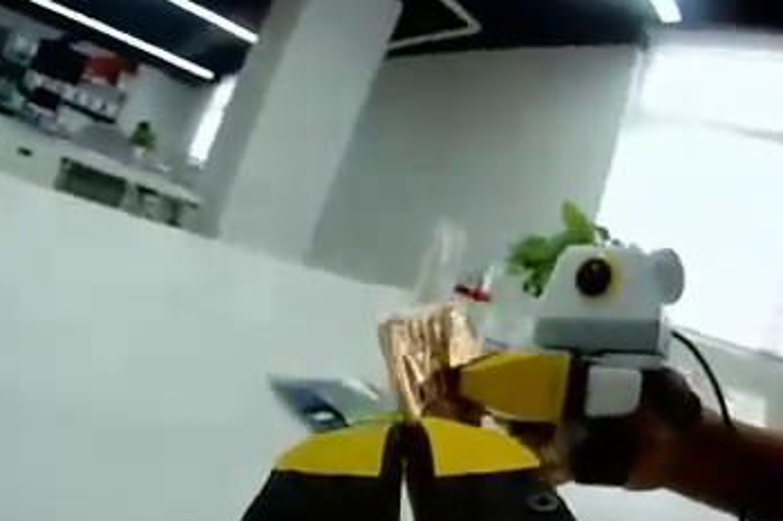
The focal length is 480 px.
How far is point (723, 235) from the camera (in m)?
2.06
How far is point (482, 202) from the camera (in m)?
3.20
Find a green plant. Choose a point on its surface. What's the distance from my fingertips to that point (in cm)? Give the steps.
Where the fingertips would meet: pixel (391, 389), depth: about 12.4 cm
Green plant: pixel (535, 253), depth: about 117.1 cm
Forward = object depth - fingertip depth = 117.1 - 12.4 = 104.7 cm
Right of the fingertips: about 34.5 cm
Down from the fingertips: about 7.0 cm
Total distance = sqrt(forward^2 + right^2 + down^2) = sqrt(104.7^2 + 34.5^2 + 7.0^2) = 110.5 cm
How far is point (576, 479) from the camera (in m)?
0.22
